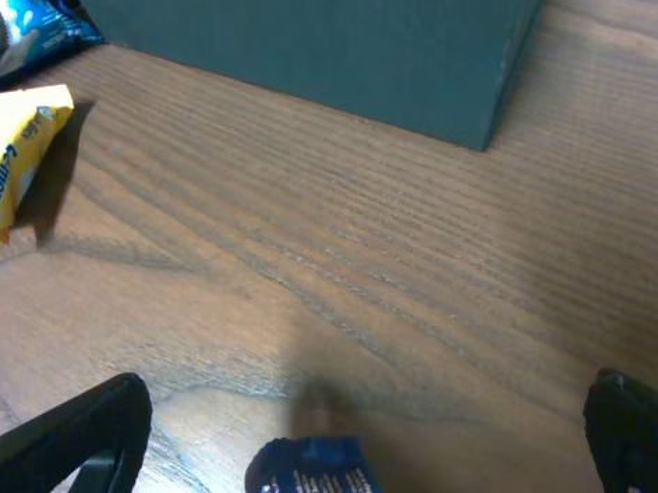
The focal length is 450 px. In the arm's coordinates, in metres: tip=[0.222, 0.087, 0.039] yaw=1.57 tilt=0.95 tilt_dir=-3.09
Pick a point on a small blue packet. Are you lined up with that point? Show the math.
Small blue packet: at (314, 464)
Going straight down, the gripper lands at: (375, 435)
Error right in the image ≈ -0.015 m
Error up in the image ≈ -0.009 m
Image right, in the arm's axes = (cos(yaw), sin(yaw)) = (cos(1.57), sin(1.57)) = (0.001, 1.000)
Image up, in the arm's axes = (-sin(yaw), cos(yaw)) = (-1.000, 0.001)
Move = error right × image right + error up × image up = -0.015 × (0.001, 1.000) + (-0.009) × (-1.000, 0.001) = (0.009, -0.015) m
Goal = tip + move = (0.222, 0.087) + (0.009, -0.015) = (0.231, 0.072) m
Length of the move = √(0.009² + (-0.015)²) = 0.017 m
Lined up (within 0.02 m)? 0.017 < 0.02, so yes
